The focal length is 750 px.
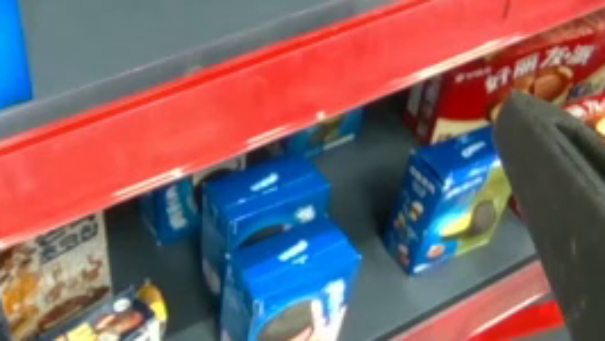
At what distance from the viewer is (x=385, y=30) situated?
348 mm

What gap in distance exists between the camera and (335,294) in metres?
0.610

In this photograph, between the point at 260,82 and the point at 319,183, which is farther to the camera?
the point at 319,183

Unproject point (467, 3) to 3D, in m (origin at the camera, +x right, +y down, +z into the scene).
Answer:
(0.076, -0.079, 0.371)

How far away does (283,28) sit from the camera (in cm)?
32.2

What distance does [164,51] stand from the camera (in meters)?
0.297

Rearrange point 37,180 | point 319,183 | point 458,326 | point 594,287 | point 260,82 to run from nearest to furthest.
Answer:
point 594,287, point 37,180, point 260,82, point 319,183, point 458,326

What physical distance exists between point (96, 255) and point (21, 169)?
365 mm

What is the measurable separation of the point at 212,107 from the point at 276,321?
0.314 m

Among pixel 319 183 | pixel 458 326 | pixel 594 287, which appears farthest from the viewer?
pixel 458 326

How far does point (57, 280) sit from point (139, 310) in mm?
133

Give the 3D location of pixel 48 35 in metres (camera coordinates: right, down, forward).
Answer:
(-0.105, -0.057, 0.296)

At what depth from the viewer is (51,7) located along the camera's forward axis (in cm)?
31.0

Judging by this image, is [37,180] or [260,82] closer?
[37,180]

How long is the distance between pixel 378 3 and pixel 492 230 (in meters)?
0.470

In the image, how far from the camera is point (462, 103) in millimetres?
838

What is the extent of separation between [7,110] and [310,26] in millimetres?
136

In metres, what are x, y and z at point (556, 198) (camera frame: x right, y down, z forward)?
(0.036, 0.004, 0.117)

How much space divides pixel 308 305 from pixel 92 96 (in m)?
0.356

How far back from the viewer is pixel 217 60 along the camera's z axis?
30.4 cm

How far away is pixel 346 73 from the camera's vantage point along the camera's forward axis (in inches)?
13.51

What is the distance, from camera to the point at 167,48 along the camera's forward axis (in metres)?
0.299
